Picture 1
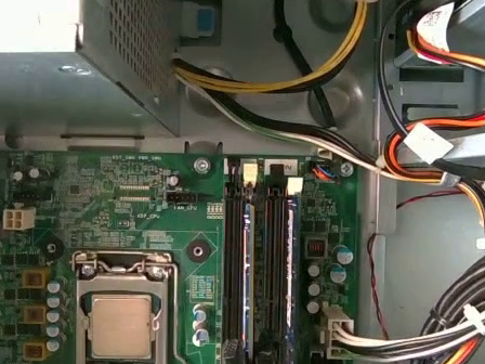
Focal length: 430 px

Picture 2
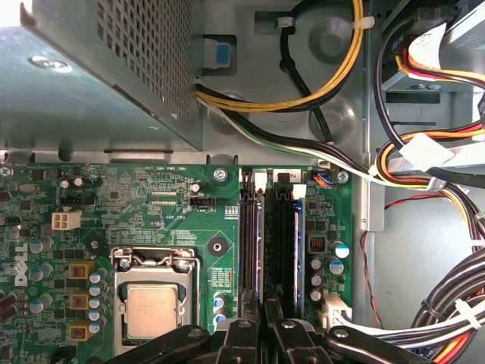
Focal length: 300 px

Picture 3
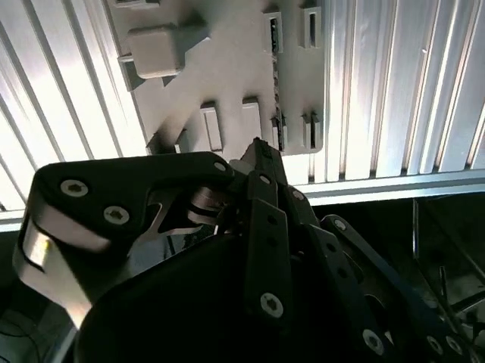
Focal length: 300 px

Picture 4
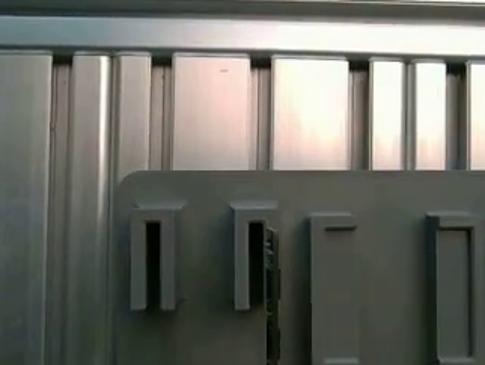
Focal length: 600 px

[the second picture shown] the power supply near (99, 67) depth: 2 inches
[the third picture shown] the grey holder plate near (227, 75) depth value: 13 inches
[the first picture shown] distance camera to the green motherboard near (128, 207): 8 inches
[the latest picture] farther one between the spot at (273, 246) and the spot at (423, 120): the spot at (423, 120)
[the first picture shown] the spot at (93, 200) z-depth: 8 inches
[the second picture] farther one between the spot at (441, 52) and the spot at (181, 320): the spot at (181, 320)
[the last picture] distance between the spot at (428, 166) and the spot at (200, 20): 4 inches
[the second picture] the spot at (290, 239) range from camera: 7 inches
